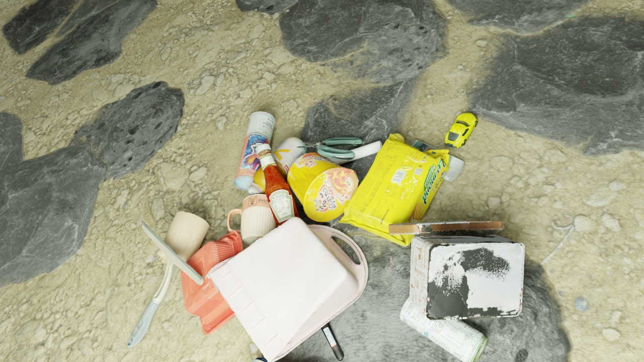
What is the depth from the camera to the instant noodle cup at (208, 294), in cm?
96.6
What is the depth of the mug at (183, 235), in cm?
108.0
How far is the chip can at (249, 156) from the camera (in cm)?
119.1
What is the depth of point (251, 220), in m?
1.004
